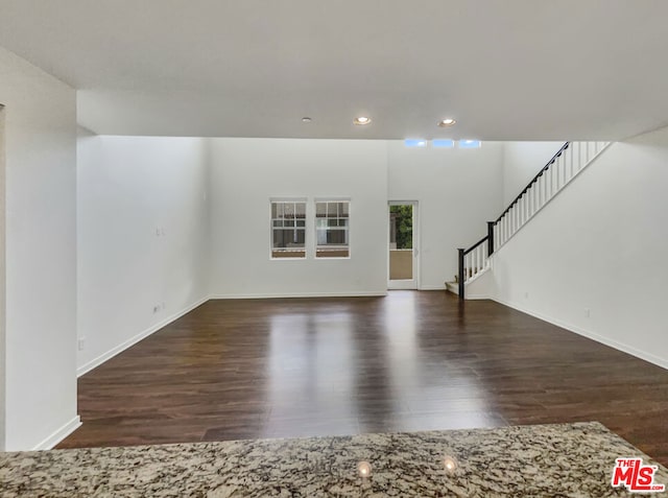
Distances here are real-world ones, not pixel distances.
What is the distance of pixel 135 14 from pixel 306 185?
5.92m

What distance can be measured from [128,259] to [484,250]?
6.87 meters

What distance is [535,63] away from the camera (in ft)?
6.92

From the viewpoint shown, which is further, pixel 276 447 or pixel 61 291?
pixel 61 291

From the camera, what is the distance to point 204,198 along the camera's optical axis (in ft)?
22.6

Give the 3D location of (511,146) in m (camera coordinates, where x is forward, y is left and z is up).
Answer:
(7.86, -4.29, 2.47)

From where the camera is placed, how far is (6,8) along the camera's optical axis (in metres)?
1.59

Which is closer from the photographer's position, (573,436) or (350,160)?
(573,436)

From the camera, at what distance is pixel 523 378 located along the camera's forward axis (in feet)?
10.5

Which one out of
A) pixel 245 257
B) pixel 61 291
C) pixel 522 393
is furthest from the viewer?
pixel 245 257

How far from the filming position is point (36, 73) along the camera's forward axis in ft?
7.00

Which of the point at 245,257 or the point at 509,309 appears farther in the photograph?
the point at 245,257

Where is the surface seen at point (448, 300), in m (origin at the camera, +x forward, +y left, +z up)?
(7.03, -2.46, -1.10)

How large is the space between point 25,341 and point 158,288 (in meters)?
2.95

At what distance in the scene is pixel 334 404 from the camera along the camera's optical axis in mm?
2750

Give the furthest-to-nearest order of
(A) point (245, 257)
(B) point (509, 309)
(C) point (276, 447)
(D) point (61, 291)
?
(A) point (245, 257), (B) point (509, 309), (D) point (61, 291), (C) point (276, 447)

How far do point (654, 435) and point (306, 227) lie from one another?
21.0ft

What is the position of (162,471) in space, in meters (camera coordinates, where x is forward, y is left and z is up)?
(0.70, 0.37, -0.48)

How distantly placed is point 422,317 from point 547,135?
322 cm

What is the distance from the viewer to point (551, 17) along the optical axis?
1.67 metres

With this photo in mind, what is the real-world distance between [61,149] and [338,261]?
5.74m

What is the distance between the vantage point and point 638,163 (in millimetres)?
3766

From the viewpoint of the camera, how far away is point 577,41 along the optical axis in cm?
187
